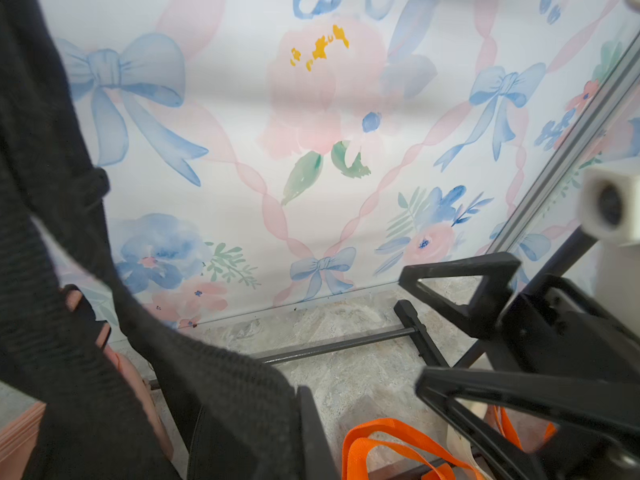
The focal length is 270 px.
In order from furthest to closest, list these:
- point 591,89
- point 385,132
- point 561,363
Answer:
1. point 591,89
2. point 385,132
3. point 561,363

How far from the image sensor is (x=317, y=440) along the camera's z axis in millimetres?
67

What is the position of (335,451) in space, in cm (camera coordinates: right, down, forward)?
(2.1, 27.8, 37.6)

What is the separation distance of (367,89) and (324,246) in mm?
252

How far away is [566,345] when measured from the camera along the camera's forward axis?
162 mm

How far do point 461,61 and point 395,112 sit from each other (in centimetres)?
10.9

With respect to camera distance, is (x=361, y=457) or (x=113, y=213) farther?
(x=361, y=457)

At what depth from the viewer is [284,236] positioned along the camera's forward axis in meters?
0.457

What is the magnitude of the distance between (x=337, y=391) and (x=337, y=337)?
8.9cm

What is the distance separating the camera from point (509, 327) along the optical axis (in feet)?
0.677

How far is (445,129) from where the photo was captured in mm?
464

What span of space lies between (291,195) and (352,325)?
27.3 cm

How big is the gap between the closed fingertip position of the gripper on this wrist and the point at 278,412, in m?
0.021

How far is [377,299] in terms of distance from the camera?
0.593 metres

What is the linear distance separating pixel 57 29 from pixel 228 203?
224mm

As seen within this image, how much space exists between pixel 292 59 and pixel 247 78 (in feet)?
0.185

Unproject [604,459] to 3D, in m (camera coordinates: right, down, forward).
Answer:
(0.108, 0.078, 0.111)

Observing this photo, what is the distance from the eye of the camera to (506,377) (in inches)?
4.66

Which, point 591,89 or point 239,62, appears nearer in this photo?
point 239,62

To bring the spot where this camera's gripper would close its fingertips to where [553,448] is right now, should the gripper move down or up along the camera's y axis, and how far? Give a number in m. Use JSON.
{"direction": "down", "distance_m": 0.034}

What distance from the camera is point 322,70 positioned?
0.330m

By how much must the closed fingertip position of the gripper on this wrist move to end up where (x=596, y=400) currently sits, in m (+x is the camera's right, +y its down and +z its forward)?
(0.110, 0.004, 0.014)

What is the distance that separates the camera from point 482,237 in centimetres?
71.6

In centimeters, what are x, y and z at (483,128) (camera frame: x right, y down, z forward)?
(28.2, -18.1, 49.8)

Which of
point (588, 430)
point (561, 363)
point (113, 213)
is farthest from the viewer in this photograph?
point (113, 213)

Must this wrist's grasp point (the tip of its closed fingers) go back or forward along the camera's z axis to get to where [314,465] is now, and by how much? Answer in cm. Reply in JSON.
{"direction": "back", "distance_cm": 3.4}

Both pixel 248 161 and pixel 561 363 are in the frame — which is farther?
pixel 248 161
